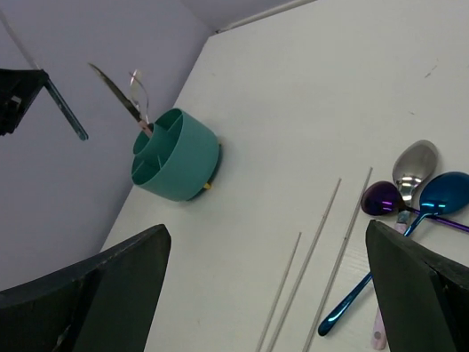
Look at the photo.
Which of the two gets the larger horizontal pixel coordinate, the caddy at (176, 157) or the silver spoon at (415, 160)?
The silver spoon.
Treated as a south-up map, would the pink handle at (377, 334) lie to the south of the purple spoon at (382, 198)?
No.
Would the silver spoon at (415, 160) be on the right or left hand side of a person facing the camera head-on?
Left.
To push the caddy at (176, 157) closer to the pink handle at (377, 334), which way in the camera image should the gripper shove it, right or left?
Right.
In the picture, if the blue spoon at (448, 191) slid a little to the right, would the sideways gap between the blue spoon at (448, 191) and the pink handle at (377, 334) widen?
Yes.
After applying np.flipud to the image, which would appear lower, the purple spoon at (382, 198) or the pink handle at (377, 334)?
The purple spoon.
